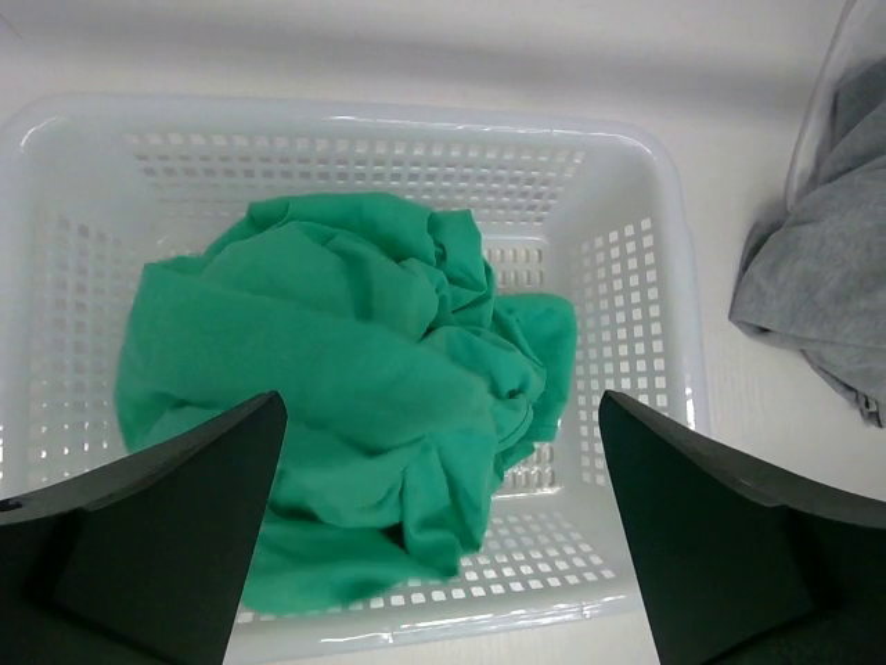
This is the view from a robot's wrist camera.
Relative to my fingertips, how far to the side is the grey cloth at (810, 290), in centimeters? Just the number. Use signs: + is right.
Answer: 27.6
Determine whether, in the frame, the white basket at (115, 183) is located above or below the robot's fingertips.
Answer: above
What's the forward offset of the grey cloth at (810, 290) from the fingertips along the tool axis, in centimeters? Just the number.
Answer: 20.5
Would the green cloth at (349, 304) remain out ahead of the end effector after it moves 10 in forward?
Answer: nope
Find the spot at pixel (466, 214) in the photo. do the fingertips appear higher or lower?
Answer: lower
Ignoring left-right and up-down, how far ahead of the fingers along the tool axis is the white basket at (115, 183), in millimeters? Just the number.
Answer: 167
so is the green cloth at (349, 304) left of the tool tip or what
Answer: yep
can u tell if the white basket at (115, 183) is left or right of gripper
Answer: left
